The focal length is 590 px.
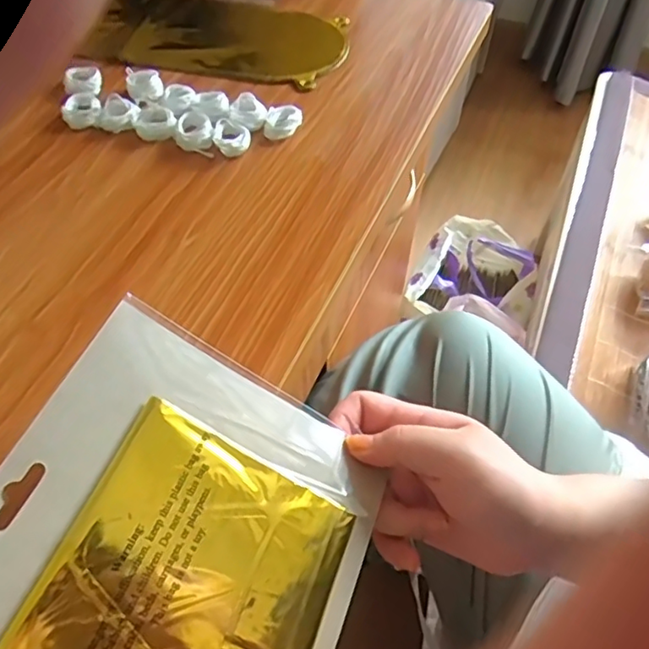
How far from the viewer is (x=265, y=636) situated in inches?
9.76

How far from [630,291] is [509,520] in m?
0.618

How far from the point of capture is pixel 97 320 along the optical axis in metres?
0.330

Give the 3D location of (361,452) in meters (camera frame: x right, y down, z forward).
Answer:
(0.019, 0.067, 0.305)

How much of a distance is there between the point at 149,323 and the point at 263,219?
12.4 cm

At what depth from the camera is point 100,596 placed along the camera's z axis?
0.228 meters

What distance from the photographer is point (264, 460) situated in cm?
28.2

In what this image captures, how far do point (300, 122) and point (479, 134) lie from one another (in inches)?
51.85

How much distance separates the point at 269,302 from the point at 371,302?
0.644 meters

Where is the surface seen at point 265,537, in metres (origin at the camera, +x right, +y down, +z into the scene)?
(-0.026, 0.096, 0.264)

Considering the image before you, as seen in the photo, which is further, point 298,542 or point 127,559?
point 298,542

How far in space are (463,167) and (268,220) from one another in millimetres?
1411

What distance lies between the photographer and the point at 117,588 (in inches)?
9.11

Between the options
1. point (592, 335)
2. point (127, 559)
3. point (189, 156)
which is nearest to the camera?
point (127, 559)

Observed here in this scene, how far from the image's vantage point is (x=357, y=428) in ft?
1.049

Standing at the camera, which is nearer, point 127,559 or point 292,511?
point 127,559

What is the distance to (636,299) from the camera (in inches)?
31.09

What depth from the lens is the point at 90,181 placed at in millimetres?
401

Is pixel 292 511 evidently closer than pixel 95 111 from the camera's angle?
Yes

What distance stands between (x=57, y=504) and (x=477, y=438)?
0.198 meters

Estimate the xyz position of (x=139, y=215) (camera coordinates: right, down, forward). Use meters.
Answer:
(-0.121, -0.071, 0.381)

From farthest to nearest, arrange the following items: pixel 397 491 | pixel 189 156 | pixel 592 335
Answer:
pixel 592 335
pixel 189 156
pixel 397 491

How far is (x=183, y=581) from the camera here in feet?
0.797
